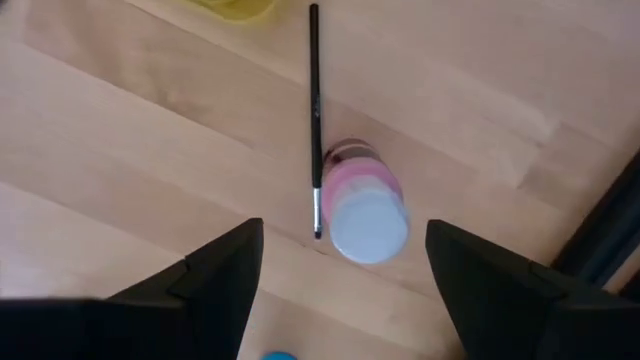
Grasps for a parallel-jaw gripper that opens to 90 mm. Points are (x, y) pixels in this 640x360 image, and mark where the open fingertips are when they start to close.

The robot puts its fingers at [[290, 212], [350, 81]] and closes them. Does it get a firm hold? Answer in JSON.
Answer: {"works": false, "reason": "slips"}

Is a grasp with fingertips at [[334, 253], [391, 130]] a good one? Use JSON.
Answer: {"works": true}

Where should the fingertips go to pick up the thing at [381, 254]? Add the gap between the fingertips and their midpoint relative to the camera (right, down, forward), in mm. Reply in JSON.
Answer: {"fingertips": [[299, 207], [423, 176]], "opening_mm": 53, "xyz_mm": [18, 6, 136]}

